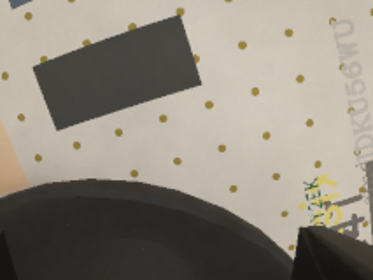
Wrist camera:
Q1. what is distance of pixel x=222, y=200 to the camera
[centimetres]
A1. The depth is 18.1cm.

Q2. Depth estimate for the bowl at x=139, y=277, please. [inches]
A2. Close to 7.5in.

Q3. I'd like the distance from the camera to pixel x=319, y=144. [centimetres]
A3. Its depth is about 17.3cm.

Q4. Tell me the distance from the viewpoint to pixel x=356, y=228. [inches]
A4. Roughly 7.3in.

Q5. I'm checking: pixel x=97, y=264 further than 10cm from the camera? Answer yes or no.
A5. yes

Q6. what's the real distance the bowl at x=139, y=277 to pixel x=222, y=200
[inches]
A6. Somewhere around 2.3in.

